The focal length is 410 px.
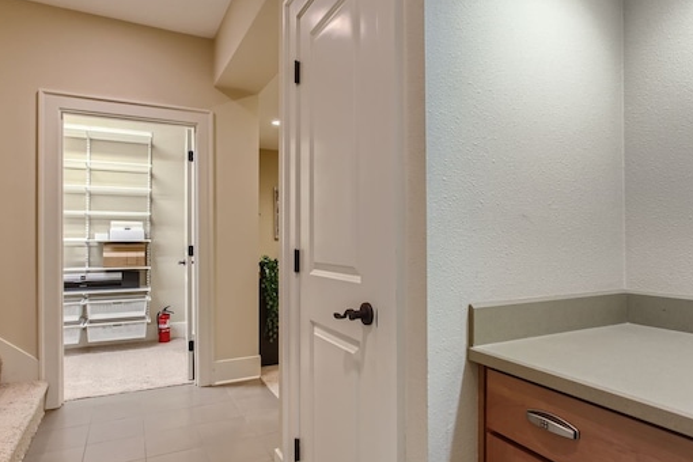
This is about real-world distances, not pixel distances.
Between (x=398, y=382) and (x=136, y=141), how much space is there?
4.70m

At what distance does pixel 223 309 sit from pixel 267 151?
366cm

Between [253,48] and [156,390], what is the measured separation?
102 inches

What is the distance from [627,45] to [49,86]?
327 cm

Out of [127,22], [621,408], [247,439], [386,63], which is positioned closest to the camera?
[621,408]

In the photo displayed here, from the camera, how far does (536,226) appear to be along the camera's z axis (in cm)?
112

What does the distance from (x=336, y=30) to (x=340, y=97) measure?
0.23 metres

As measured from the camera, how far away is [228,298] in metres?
3.28

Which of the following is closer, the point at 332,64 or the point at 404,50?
the point at 404,50

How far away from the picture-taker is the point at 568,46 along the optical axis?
122 centimetres

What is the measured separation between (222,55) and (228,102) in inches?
16.2

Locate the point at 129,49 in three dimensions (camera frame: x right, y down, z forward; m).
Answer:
(-1.60, -1.34, 3.01)

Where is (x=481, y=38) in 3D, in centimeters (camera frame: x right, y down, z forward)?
(33, -47, 104)

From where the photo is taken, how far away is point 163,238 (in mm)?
4857

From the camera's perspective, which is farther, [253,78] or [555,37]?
[253,78]

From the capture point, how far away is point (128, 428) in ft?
7.91

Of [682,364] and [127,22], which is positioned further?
[127,22]

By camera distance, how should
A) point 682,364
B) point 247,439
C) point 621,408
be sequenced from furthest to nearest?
1. point 247,439
2. point 682,364
3. point 621,408

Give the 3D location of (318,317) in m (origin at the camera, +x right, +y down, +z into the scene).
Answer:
(-0.10, 0.30, 1.42)

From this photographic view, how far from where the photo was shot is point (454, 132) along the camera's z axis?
98 cm

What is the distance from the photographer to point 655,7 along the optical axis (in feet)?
4.22

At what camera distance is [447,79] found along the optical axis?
3.21 ft

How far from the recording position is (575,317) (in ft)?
3.83
